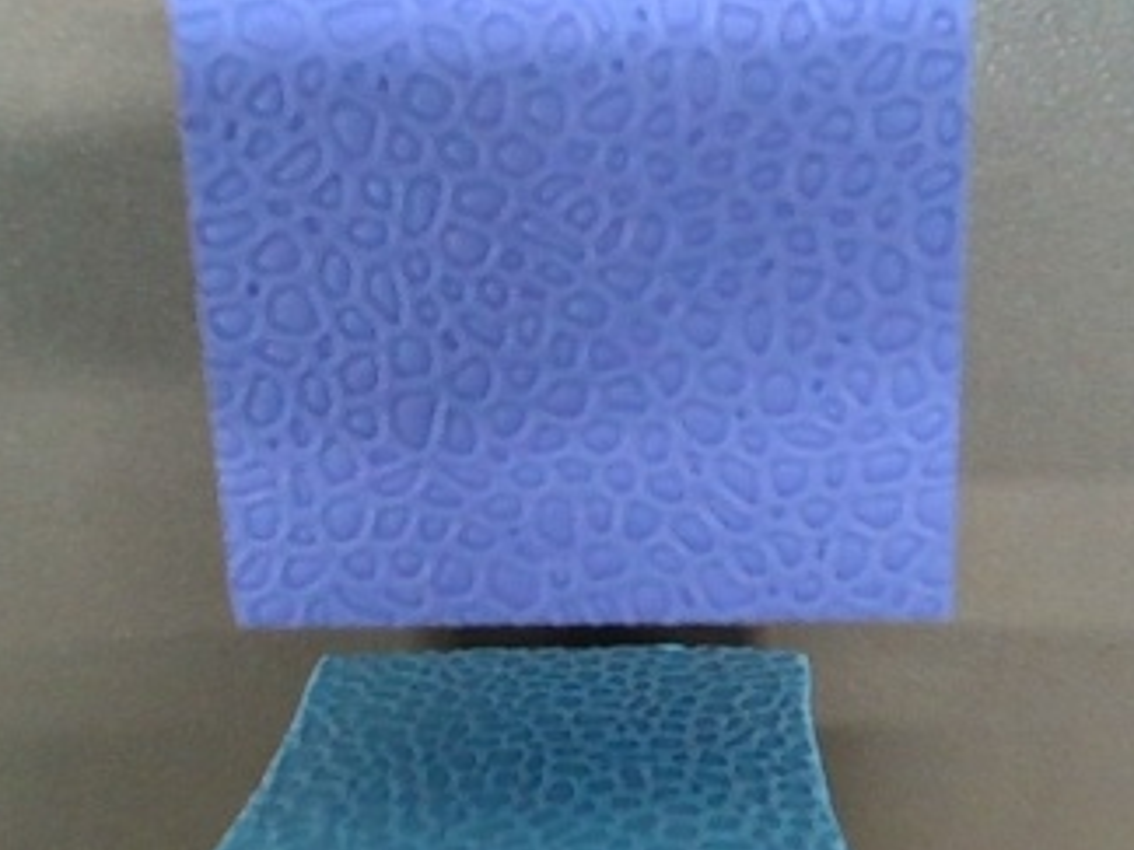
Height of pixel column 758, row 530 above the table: 6.1 cm
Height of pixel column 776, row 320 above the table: 6.2 cm
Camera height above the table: 16.7 cm
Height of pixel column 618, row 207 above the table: 6.2 cm
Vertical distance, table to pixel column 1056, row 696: 0.0 cm
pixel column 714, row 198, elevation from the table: 6.3 cm
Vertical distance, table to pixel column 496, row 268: 6.2 cm
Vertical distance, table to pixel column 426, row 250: 6.3 cm
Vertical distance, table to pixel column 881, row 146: 6.4 cm
